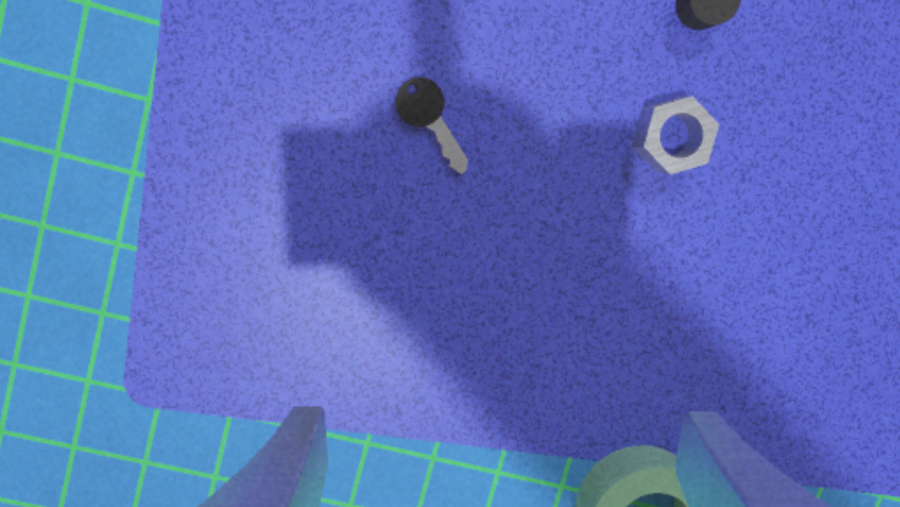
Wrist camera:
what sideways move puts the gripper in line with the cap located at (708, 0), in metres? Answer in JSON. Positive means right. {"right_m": 0.083}
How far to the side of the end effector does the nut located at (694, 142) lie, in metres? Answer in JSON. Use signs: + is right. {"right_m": 0.083}
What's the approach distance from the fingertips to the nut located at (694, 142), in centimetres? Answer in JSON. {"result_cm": 15.4}
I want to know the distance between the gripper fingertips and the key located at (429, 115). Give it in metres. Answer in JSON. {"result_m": 0.154}
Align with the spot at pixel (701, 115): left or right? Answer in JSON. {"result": "right"}
